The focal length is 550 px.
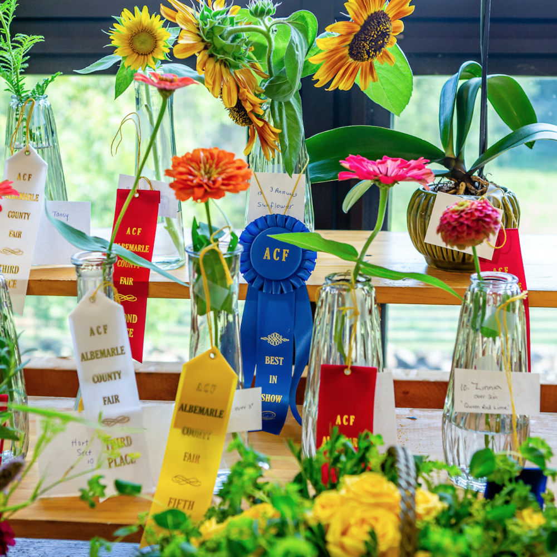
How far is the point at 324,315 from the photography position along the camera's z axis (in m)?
0.64

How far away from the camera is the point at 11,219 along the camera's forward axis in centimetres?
75

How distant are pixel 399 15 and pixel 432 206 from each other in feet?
0.78

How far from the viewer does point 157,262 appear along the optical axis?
81cm

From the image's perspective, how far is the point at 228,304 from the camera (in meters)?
0.62

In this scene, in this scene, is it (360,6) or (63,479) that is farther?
(360,6)

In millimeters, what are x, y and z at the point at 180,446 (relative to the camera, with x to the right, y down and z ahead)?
(-104, 178, 586)

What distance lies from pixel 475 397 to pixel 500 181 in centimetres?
73

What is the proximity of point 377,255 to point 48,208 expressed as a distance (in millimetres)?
485

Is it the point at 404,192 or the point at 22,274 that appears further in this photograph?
the point at 404,192

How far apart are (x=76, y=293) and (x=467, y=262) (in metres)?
0.52

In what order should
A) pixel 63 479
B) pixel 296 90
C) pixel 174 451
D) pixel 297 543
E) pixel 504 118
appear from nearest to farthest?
pixel 297 543, pixel 63 479, pixel 174 451, pixel 296 90, pixel 504 118

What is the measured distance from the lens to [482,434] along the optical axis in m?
0.66

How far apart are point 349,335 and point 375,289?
0.30 feet

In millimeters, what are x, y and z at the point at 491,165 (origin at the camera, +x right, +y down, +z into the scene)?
(464, -247, 1203)

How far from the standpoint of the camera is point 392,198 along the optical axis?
122cm

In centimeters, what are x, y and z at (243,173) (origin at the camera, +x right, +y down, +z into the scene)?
(-3, -10, 53)

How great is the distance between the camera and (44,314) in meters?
1.34

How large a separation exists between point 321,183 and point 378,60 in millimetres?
444

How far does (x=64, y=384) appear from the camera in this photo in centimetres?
100

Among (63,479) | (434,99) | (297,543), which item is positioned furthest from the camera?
(434,99)

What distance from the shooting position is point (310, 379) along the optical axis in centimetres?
67

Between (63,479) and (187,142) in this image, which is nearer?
(63,479)
